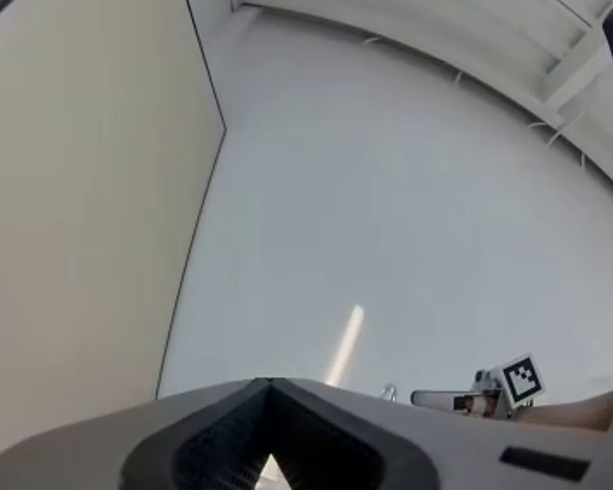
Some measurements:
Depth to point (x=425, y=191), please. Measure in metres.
1.16 metres.
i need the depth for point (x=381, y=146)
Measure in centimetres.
119 centimetres.
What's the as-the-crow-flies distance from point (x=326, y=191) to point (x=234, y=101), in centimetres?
65 centimetres.
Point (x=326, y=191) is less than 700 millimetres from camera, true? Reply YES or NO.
NO.
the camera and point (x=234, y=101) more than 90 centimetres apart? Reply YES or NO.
YES.
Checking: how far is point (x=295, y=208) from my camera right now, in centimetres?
106 centimetres.
